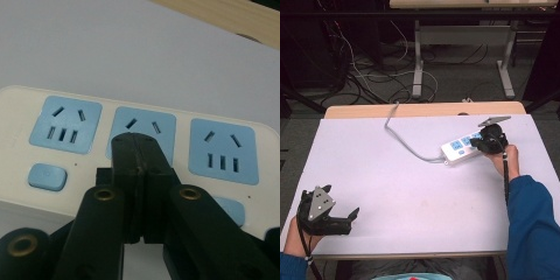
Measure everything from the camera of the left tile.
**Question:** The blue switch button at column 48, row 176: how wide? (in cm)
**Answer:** 1.2 centimeters

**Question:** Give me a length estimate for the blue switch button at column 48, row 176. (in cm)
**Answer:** 1.8 centimeters

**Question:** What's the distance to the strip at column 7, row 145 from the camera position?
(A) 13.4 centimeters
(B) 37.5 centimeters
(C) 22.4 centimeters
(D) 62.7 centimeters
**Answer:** A

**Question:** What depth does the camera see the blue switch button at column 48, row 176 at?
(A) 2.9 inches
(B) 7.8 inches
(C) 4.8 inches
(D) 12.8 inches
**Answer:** C

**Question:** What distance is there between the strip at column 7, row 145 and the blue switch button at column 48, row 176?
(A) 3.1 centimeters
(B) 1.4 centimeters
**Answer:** A

